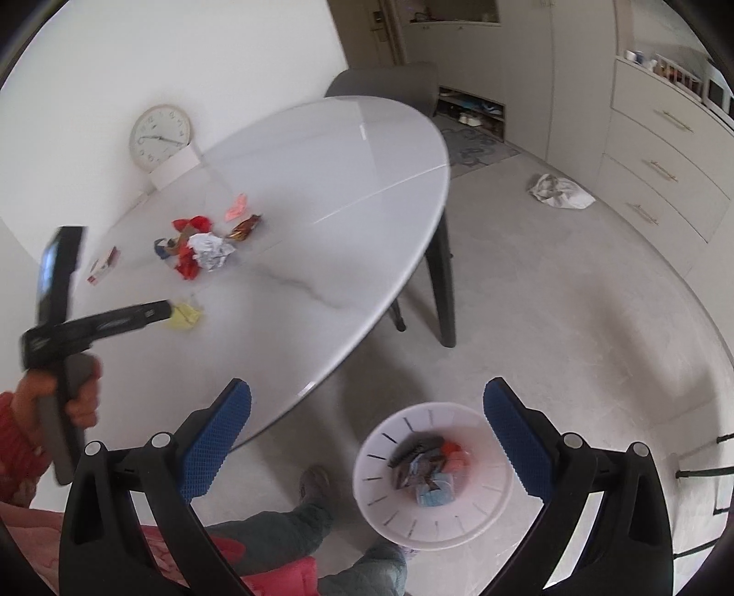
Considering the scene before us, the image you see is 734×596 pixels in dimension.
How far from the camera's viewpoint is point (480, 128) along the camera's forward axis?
1834 millimetres

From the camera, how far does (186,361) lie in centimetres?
29.9

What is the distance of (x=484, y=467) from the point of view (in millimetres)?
451

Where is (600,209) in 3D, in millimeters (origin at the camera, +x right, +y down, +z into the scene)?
(1369, -544, 1168)

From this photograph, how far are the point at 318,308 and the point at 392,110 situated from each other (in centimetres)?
57.9

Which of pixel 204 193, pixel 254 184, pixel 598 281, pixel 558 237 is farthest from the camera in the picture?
pixel 558 237

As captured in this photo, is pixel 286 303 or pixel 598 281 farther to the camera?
pixel 598 281

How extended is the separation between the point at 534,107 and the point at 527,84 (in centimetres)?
16.1

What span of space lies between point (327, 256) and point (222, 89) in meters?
0.89

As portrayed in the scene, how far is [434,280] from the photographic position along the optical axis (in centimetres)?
69.2

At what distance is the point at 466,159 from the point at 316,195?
1.64 metres

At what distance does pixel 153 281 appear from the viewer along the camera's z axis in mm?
423

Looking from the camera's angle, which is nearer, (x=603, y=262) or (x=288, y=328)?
(x=288, y=328)

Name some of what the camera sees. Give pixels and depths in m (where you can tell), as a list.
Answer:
- white trash bin (434, 477): 0.515 m
- small red-and-white box (104, 266)
- grey chair (390, 85): 0.710 m
- crumpled white bag (562, 191): 1.204 m
- yellow wrapper (186, 317): 0.316 m
- round clock (161, 136): 0.662 m

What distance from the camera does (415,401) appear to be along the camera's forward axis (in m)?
0.92

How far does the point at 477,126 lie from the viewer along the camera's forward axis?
1.85m

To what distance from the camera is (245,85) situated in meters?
0.71

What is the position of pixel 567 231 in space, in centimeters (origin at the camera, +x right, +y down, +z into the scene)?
(102.9, -36.3, 114.9)
